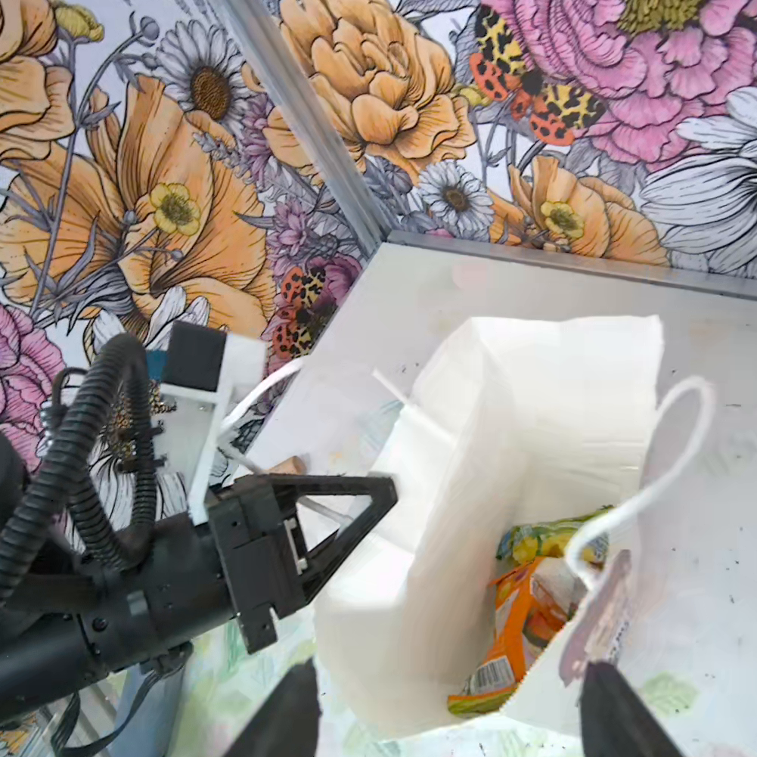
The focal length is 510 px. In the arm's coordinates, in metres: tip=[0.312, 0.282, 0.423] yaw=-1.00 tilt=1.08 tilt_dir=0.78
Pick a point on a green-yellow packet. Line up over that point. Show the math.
Green-yellow packet: pixel (547, 541)
Going straight down, the gripper lands at: (626, 738)
Gap right in the image ≈ -0.036 m
Gap up in the image ≈ 0.140 m
Image right, in the arm's axes = (cos(yaw), sin(yaw)) = (cos(-1.00), sin(-1.00)) = (0.540, -0.841)
Image up, in the arm's axes = (-sin(yaw), cos(yaw)) = (0.841, 0.540)
Move = gap right × image right + gap up × image up = -0.036 × (0.540, -0.841) + 0.140 × (0.841, 0.540) = (0.098, 0.106) m
Target = tip + move = (0.312, 0.282) + (0.098, 0.106) = (0.410, 0.388) m
Length of the move = √(0.098² + 0.106²) = 0.144 m
Lined up to begin with (within 0.02 m)? 0.144 ≥ 0.02, so no
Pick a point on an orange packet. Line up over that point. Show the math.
Orange packet: pixel (511, 628)
Going straight down, the gripper lands at: (626, 738)
Gap right in the image ≈ -0.057 m
Gap up in the image ≈ 0.061 m
Image right, in the arm's axes = (cos(yaw), sin(yaw)) = (cos(-1.00), sin(-1.00)) = (0.540, -0.841)
Image up, in the arm's axes = (-sin(yaw), cos(yaw)) = (0.841, 0.540)
Move = gap right × image right + gap up × image up = -0.057 × (0.540, -0.841) + 0.061 × (0.841, 0.540) = (0.021, 0.081) m
Target = tip + move = (0.312, 0.282) + (0.021, 0.081) = (0.333, 0.363) m
Length of the move = √(0.021² + 0.081²) = 0.084 m
Lined up to begin with (within 0.02 m)? 0.084 ≥ 0.02, so no
